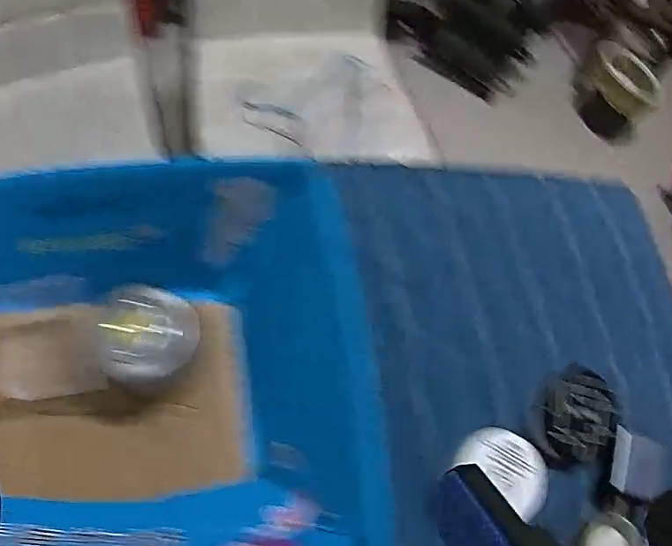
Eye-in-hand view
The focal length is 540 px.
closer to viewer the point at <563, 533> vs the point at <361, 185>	the point at <563, 533>
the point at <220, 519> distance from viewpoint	30.2cm
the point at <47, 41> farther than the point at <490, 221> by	35.3cm
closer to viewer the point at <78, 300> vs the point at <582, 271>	the point at <78, 300>
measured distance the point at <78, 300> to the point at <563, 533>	44.2cm
